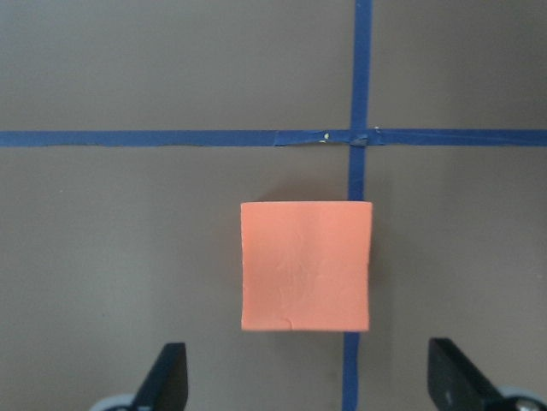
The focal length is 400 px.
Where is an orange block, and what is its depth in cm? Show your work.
Location: (306, 248)
Edges: (306, 201), (306, 330)
Size in pixels = 330 − 201 = 129 px
True size ≈ 5.9 cm
Depth = focal length × true size ÷ size in pixels = 400 × 5.9 ÷ 129 = 18.3 cm
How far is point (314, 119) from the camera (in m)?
0.24
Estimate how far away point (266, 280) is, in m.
0.18
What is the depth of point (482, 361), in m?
0.24
